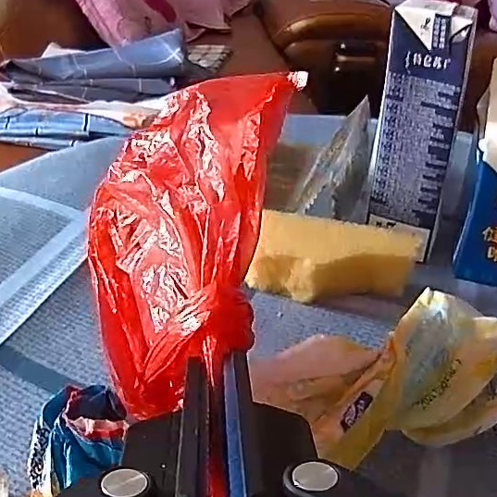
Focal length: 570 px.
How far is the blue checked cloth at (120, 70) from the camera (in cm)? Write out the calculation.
Physical span ≈ 33.1 cm
Opposite edges: (13, 91), (188, 58)
Span in the image = sqrt((188 - 13)^2 + (91 - 58)^2) = 178 px
Depth = focal length * physical span / span in the image = 570 * 33.1 / 178 = 106.0 cm
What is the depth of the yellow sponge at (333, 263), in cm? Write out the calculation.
Physical span ≈ 3.5 cm
Opposite edges: (328, 296), (340, 221)
Span in the image = sqrt((340 - 328)^2 + (296 - 221)^2) = 76 px
Depth = focal length * physical span / span in the image = 570 * 3.5 / 76 = 26.2 cm
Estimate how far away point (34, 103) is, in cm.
96.5
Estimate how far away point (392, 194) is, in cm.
27.9
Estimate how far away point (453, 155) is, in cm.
26.1
